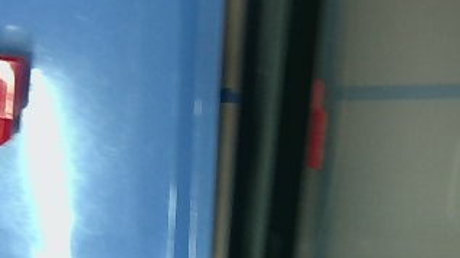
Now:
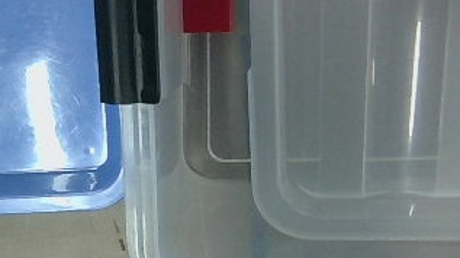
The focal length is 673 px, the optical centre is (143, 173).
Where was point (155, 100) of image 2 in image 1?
out of view
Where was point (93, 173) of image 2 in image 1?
out of view
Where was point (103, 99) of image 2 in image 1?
out of view
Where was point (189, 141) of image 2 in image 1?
out of view
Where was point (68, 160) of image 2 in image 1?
out of view
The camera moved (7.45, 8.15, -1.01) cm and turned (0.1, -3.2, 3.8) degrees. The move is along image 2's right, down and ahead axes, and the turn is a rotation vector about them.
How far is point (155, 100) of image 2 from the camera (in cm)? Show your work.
In image 1: out of view, so can't triangulate
Depth ~ 29.2 cm
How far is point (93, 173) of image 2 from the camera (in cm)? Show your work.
In image 1: out of view, so can't triangulate
Depth ~ 48.6 cm
